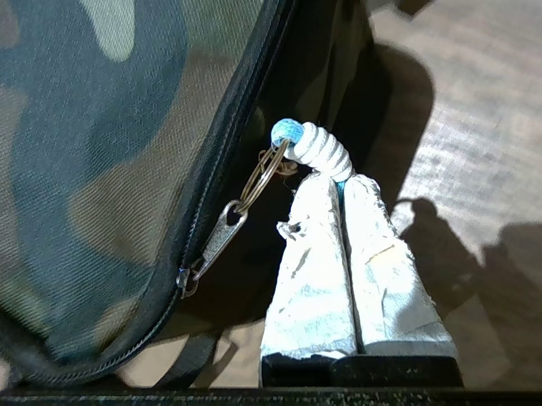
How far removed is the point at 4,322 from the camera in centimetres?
15.4

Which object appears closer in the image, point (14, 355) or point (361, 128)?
point (14, 355)

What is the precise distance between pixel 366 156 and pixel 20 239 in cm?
20.4

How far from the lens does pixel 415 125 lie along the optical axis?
24.3 cm

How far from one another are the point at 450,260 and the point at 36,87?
0.781 ft

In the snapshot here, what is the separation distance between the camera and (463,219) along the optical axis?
8.87 inches

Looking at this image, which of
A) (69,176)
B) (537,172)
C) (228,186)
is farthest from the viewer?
(537,172)

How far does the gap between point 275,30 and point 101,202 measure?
0.277 feet

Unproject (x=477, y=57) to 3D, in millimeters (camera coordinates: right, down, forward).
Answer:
(135, -95, 224)

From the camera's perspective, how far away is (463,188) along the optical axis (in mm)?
226

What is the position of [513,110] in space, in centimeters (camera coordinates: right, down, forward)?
(15.2, -5.8, 21.3)

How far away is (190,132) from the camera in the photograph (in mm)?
121

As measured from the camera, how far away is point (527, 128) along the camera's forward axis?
8.23 inches

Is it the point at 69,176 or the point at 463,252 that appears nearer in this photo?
the point at 69,176

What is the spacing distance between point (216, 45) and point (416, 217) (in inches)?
7.08

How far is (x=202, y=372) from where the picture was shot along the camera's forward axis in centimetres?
30.3

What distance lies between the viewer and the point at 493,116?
21.9 cm
